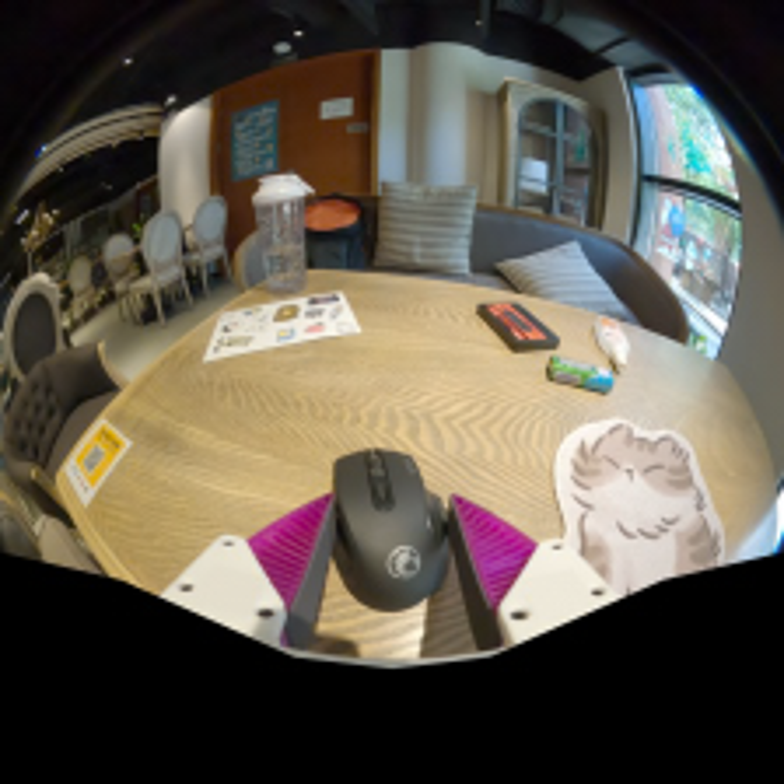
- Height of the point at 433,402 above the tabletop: 0.0 cm
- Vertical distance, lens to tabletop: 19.6 cm
